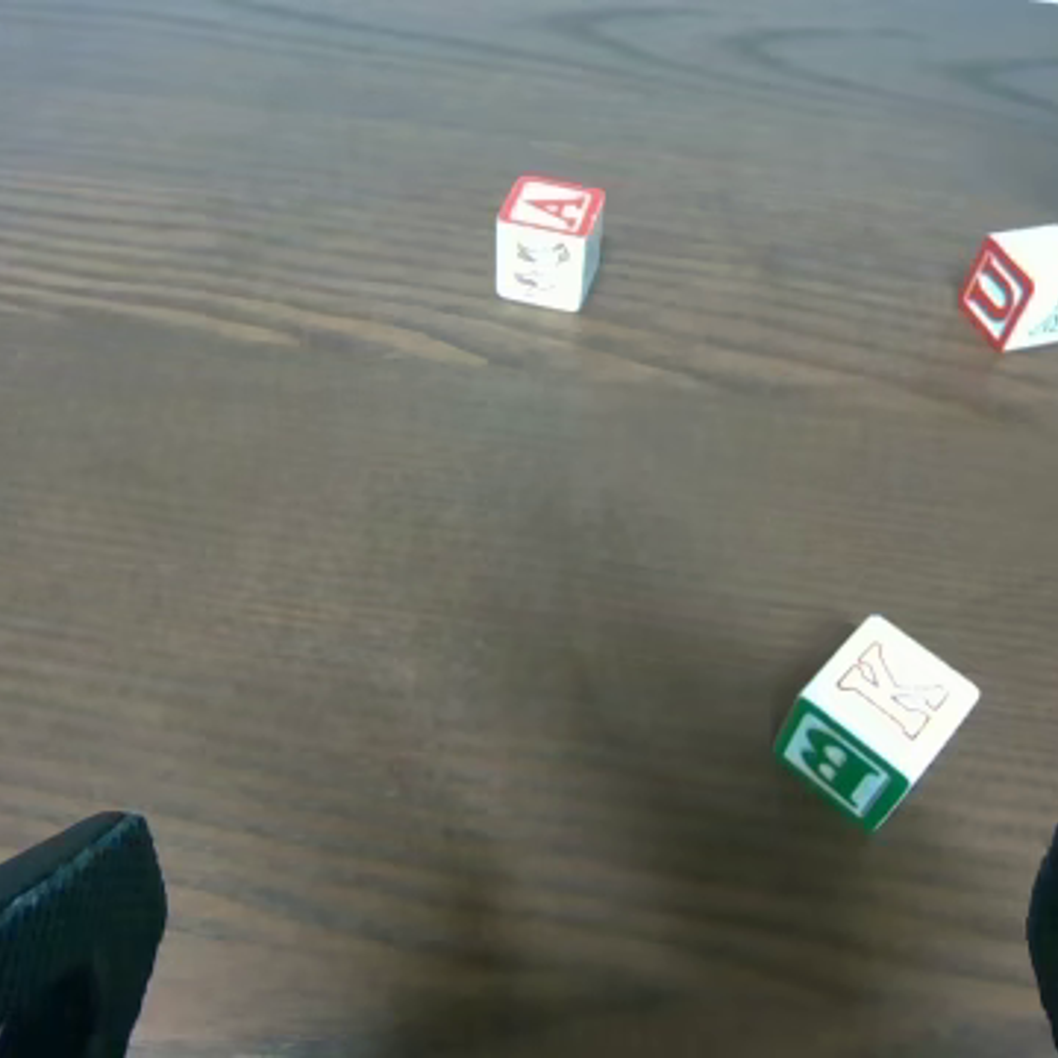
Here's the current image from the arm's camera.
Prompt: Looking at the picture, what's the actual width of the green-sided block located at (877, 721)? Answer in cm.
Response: 3.0

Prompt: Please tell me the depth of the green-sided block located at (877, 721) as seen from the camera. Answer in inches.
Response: 8.0

